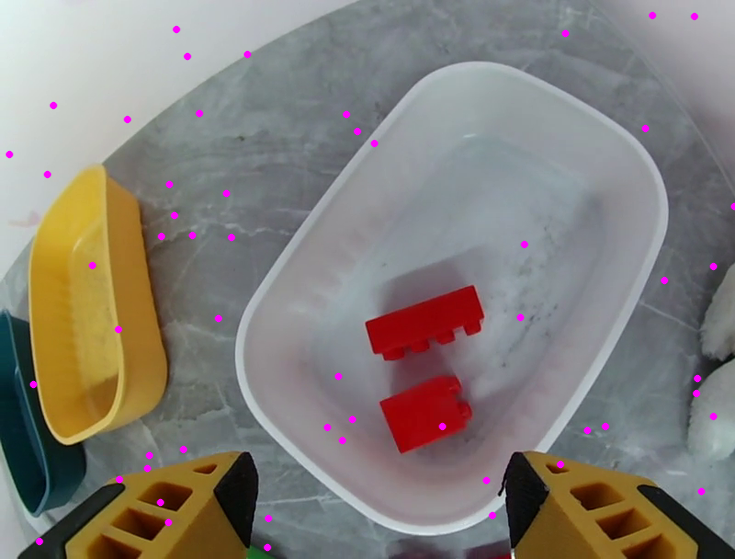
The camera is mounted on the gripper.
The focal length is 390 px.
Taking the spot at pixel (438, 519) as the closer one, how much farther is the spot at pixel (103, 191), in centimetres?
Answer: 10 centimeters
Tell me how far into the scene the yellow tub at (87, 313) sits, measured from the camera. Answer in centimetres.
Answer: 32 centimeters
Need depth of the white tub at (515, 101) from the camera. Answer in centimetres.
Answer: 21 centimeters
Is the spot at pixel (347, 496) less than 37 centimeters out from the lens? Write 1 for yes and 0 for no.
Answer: 1
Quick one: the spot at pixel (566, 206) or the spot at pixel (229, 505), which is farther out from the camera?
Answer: The spot at pixel (566, 206)
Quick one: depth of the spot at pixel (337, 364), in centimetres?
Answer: 25 centimeters
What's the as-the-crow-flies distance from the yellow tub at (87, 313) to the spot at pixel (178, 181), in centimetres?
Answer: 17 centimeters
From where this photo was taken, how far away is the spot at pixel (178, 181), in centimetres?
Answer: 32 centimeters
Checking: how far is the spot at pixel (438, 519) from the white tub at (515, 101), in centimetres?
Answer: 24 centimeters
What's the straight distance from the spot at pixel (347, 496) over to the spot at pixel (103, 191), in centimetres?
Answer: 30 centimeters
